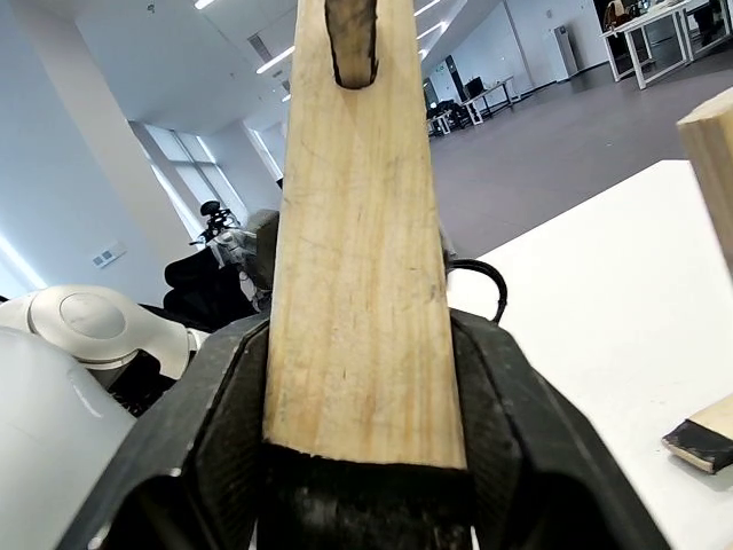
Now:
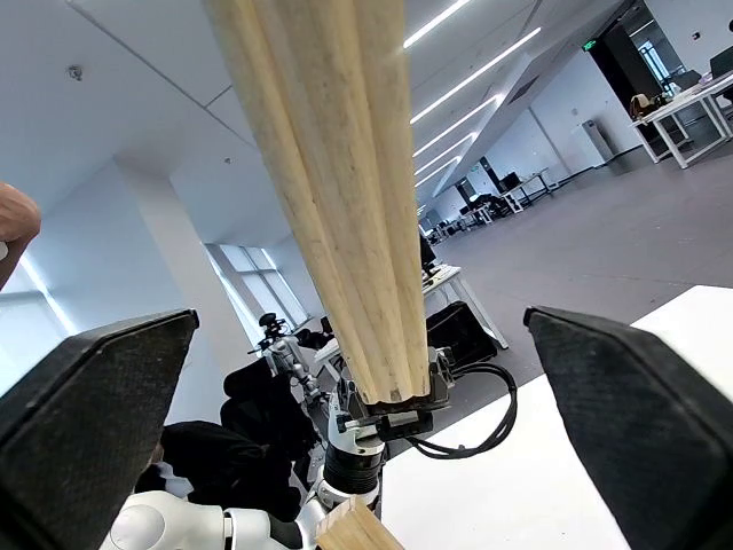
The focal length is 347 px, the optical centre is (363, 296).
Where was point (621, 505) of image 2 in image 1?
on the gripper
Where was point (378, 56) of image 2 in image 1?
out of view
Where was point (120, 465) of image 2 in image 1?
on the gripper
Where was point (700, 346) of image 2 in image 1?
[663, 206]
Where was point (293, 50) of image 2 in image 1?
out of view
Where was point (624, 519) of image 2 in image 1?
on the gripper
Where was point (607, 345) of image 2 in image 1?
on the gripper
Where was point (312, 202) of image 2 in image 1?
out of view
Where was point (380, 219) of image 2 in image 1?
out of view
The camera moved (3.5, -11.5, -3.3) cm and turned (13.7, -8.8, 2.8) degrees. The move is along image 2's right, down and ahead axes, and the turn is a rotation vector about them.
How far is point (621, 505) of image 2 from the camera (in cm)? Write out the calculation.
Match in image 1: it moves with the camera, so can't triangulate
Estimated depth ≈ 6.3 cm
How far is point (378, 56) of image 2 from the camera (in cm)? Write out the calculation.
Match in image 1: out of view, so can't triangulate
Estimated depth ≈ 8.5 cm
